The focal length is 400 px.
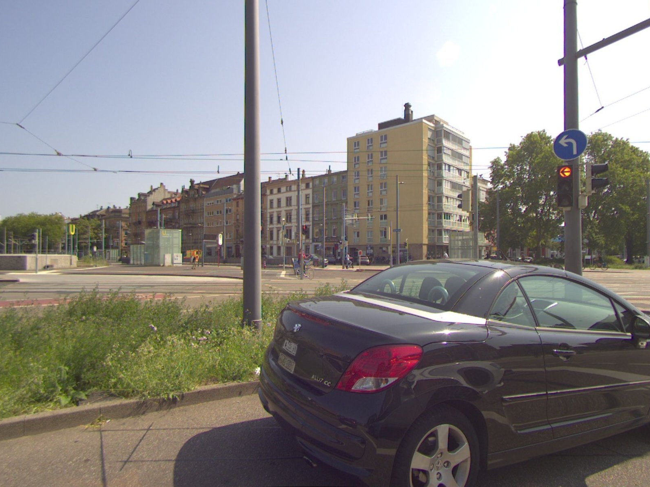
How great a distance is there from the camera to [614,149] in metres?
61.0

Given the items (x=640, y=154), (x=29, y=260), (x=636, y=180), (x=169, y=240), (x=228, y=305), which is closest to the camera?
(x=228, y=305)

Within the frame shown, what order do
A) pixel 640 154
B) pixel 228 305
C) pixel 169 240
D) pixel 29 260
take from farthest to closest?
pixel 640 154
pixel 169 240
pixel 29 260
pixel 228 305

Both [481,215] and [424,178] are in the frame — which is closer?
[481,215]

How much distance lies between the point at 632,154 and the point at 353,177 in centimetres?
4721

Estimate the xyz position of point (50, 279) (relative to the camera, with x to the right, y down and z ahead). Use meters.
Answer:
(-14.00, 1.78, 19.97)

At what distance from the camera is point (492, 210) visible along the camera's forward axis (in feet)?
213

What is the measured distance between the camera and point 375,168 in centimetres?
7147

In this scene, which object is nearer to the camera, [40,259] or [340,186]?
[40,259]

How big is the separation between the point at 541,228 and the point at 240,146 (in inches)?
2727

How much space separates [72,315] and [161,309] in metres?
1.29

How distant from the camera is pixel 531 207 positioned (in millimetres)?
64873

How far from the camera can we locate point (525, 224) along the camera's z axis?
71.0 metres

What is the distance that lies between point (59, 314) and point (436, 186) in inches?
2674

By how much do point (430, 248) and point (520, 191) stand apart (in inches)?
630

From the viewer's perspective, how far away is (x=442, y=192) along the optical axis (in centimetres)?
6903

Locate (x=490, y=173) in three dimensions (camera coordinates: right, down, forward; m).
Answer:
(27.48, -11.22, 67.19)

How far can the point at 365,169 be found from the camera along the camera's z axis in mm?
73158

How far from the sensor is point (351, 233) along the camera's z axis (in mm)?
74949

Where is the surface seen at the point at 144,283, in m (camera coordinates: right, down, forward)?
(-8.29, 1.76, 18.09)

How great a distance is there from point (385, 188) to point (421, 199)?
23.0 ft

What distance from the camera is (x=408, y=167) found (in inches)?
2644

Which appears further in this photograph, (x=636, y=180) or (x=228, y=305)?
(x=636, y=180)
